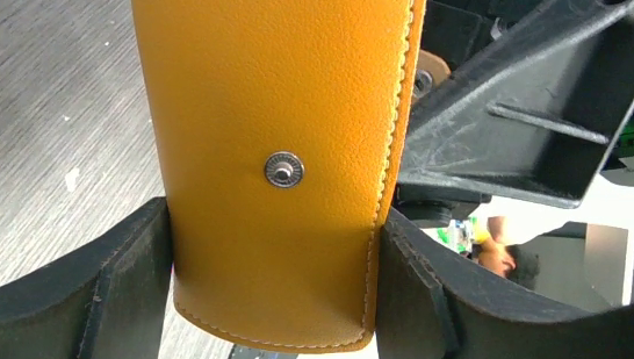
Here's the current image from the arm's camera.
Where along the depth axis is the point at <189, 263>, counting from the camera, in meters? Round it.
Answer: 0.13
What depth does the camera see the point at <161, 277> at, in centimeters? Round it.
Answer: 13
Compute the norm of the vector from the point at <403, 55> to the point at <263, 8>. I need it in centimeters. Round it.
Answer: 3
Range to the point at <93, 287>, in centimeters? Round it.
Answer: 8
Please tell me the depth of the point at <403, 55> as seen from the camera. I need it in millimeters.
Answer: 100
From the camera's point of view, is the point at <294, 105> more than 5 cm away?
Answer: yes
